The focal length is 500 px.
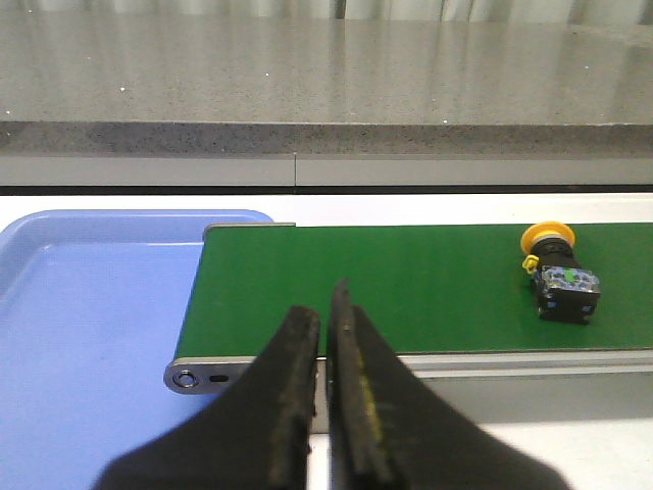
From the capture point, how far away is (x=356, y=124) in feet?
1.91

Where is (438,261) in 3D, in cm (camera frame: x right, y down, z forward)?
(8.8, 3.2, 39.9)

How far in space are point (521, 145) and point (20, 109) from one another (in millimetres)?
591

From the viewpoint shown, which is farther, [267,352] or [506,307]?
[506,307]

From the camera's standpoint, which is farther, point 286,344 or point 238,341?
point 238,341

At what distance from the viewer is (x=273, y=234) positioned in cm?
43.0

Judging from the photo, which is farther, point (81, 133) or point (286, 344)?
point (81, 133)

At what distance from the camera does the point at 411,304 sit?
1.169 ft

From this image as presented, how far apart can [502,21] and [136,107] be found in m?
0.85

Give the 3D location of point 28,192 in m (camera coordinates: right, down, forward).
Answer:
(-0.365, -0.036, 0.615)

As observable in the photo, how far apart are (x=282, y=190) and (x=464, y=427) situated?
57.3cm

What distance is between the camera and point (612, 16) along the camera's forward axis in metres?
1.13

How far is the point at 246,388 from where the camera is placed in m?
0.08

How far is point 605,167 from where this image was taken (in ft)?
2.08

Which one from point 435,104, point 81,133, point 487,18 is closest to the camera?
point 81,133

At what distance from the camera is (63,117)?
22.50 inches

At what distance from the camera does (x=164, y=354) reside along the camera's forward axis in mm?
398

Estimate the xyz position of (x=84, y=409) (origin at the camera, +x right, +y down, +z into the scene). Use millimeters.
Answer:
(-170, 131, 353)

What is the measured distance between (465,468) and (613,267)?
39.2 cm

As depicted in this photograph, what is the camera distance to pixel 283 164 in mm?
611

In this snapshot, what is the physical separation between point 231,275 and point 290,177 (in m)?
0.26

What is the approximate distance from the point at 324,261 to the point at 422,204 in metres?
0.25

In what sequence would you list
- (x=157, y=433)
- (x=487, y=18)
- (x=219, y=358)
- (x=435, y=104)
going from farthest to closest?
(x=487, y=18) > (x=435, y=104) > (x=157, y=433) > (x=219, y=358)
